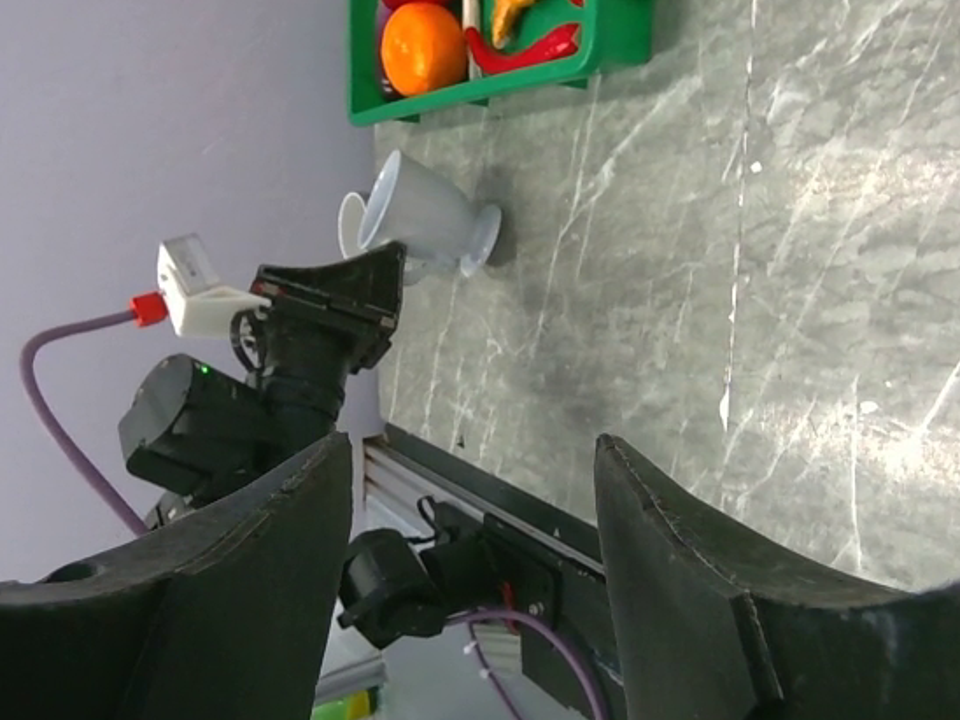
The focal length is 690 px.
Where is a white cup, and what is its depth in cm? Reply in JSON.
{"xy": [419, 211], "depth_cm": 55.4}
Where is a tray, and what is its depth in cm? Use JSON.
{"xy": [617, 13], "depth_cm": 40.6}
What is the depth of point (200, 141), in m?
0.720
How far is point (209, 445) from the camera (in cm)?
38.1
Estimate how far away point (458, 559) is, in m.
0.601
